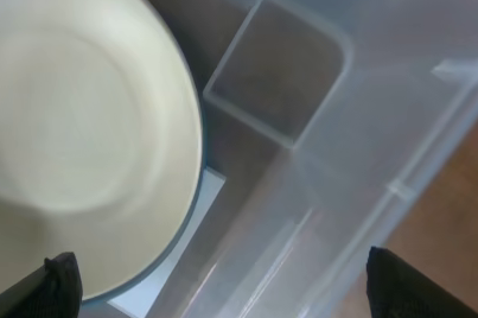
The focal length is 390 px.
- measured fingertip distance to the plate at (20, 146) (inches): 7.9
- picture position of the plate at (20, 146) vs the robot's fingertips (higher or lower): higher
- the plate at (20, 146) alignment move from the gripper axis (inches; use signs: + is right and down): (-5.0, 1.6)
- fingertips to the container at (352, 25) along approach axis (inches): 7.1
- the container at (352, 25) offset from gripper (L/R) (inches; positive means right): 3.5
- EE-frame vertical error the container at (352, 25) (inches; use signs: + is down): -1.2
